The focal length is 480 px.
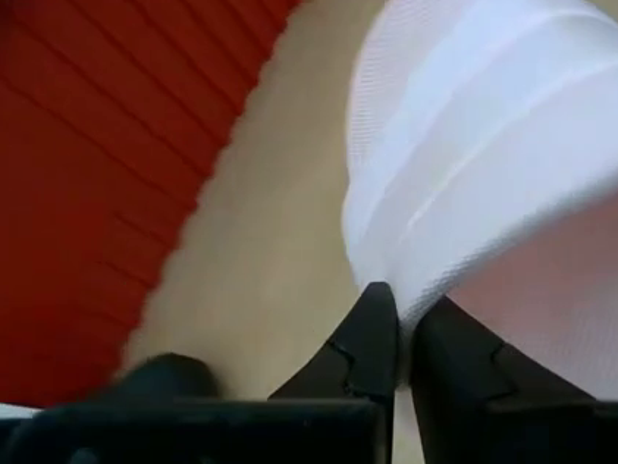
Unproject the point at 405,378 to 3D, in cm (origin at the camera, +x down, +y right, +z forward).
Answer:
(2.6, 1.7, 8.4)

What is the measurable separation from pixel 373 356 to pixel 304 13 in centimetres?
42.4

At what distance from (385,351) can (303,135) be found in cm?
29.1

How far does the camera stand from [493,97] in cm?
9.8

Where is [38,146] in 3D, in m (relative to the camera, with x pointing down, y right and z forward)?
(-0.050, -0.155, 0.283)

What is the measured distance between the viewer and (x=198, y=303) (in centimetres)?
32.5

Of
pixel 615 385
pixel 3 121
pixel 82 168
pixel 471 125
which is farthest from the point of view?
pixel 82 168

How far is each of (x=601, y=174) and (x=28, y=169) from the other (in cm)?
29.5

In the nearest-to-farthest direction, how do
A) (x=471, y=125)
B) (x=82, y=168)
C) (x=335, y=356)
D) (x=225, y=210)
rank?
(x=335, y=356) < (x=471, y=125) < (x=82, y=168) < (x=225, y=210)

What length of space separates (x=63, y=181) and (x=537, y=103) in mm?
285

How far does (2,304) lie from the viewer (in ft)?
0.927

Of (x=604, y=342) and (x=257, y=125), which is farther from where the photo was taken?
(x=257, y=125)

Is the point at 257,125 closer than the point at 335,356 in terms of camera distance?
No

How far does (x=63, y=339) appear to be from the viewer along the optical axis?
0.315m

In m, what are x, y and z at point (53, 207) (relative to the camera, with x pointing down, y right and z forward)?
(-0.015, -0.153, 0.296)

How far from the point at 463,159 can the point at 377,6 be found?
0.329 meters

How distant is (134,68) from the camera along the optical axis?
1.046ft

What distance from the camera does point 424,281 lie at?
8.7cm

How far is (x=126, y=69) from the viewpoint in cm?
31.6

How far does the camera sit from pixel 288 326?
276 mm

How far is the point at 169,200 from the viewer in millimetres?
358

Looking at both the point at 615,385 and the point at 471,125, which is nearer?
the point at 471,125

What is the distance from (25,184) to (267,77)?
20.9 centimetres
